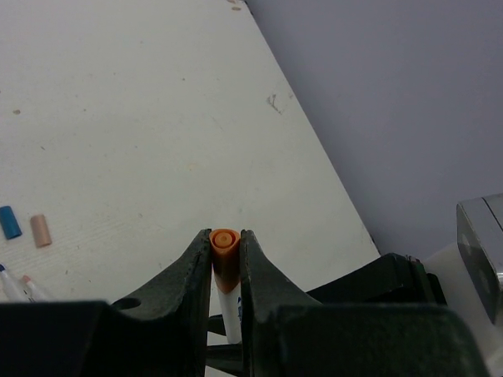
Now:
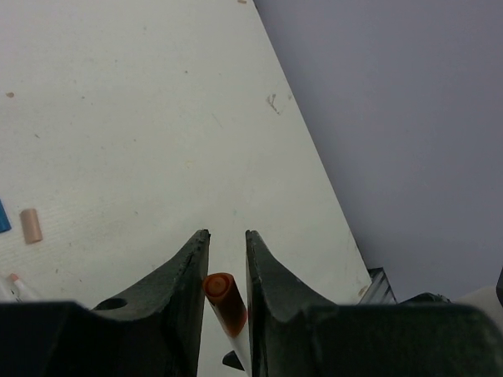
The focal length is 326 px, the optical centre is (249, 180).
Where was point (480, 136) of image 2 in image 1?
[487, 116]
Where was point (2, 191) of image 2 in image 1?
[12, 200]
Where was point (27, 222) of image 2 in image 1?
[37, 227]
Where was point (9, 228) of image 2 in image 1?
[20, 233]
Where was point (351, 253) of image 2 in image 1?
[366, 247]
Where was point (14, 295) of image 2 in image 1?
[27, 295]
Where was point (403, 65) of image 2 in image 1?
[400, 53]
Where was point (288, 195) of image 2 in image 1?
[294, 191]
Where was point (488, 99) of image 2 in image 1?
[491, 77]
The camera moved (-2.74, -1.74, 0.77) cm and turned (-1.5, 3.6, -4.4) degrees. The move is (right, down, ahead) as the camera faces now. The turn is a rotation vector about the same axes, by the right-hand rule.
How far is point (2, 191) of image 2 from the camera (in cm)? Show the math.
Same point in image 1: (12, 200)
Lens distortion: small
With the camera's turn undone = (12, 200) rotated by (1.5, -3.6, 4.4) degrees = (-21, 172)
Shift in x = -21 − 2 = -23 px
Pixels from centre = -21 − 249 = -270 px
Depth = (focal length × move right − pixels from centre × move ahead) ÷ shift = (326 × (-2.74) − (-270) × 0.77) ÷ (-23) = (-893.24 − (-207.9)) ÷ (-23) = -685.34 ÷ (-23) = 29.8 cm
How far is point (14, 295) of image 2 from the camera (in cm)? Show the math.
Same point in image 1: (27, 295)
Lens distortion: small
With the camera's turn undone = (27, 295) rotated by (1.5, -3.6, 4.4) degrees = (-11, 272)
Shift in x = -11 − 14 = -25 px
Pixels from centre = -11 − 249 = -260 px
Depth = (focal length × move right − pixels from centre × move ahead) ÷ shift = (326 × (-2.74) − (-260) × 0.77) ÷ (-25) = (-893.24 − (-200.2)) ÷ (-25) = -693.04 ÷ (-25) = 27.7 cm
